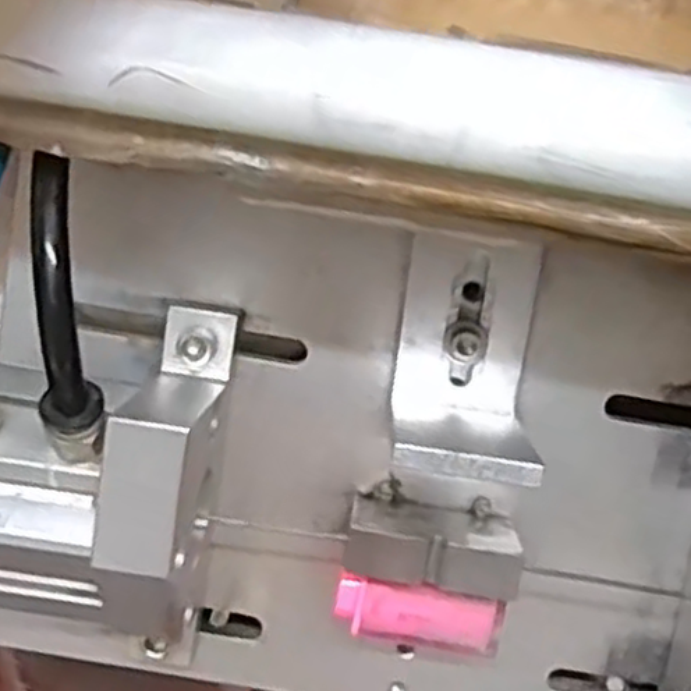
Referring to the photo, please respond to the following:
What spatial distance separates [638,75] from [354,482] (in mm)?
153

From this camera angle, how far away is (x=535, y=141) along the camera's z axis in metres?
0.19

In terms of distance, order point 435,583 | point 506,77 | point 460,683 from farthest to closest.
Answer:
point 460,683
point 435,583
point 506,77

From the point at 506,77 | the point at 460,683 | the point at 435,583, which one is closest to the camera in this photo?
the point at 506,77

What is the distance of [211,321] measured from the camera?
0.911ft

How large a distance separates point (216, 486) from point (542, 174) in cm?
15.3

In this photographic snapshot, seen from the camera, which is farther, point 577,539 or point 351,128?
point 577,539

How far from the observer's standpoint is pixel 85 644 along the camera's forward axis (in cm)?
31.1

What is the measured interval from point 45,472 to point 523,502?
142 millimetres

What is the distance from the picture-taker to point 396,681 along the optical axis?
0.31 meters

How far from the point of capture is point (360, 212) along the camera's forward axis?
0.21 m

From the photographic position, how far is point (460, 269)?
0.28m

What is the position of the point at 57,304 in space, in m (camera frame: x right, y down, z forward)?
(-0.065, -0.009, 0.218)

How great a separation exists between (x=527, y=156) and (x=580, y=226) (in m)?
0.02

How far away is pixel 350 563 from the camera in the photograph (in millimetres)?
271

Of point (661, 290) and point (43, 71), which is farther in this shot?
point (661, 290)

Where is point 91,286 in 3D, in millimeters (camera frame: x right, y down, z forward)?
(-76, -18, 287)

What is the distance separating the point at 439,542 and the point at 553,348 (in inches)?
2.65

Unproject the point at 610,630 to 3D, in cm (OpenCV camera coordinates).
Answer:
(8.3, 8.9, 30.0)

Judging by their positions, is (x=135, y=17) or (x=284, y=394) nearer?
(x=135, y=17)

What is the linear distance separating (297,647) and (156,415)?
88 mm

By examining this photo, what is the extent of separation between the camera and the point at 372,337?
0.29 m

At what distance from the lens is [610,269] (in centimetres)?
28.0
